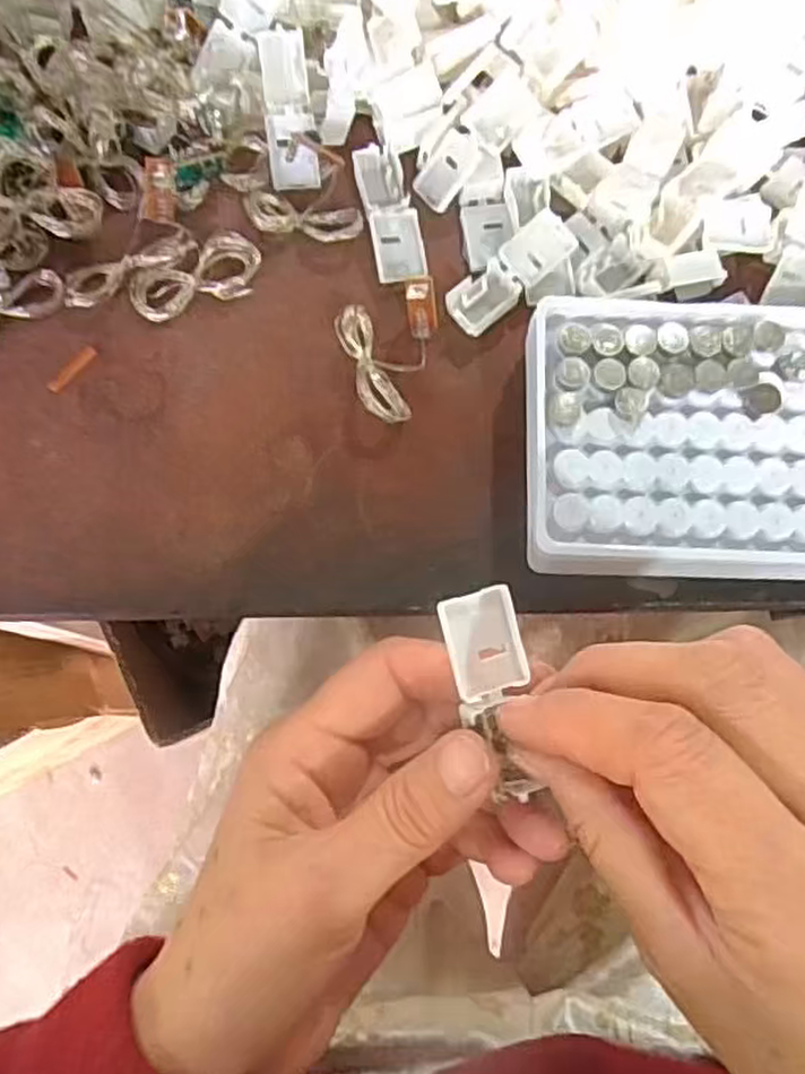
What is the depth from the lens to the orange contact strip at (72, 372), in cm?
30.7
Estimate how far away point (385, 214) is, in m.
0.315
